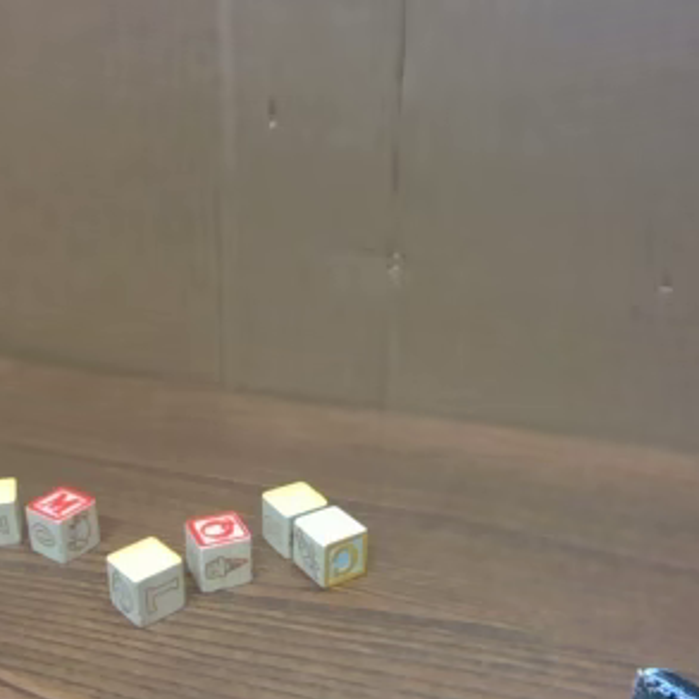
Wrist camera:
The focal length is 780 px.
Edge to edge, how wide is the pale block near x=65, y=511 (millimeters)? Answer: ~39 mm.
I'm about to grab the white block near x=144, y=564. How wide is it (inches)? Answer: ~1.6 in.
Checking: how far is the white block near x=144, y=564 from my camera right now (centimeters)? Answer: ~40.2 cm.
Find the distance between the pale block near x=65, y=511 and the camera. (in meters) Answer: ~0.451 m.
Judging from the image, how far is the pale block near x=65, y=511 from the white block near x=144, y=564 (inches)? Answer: ~2.9 in.
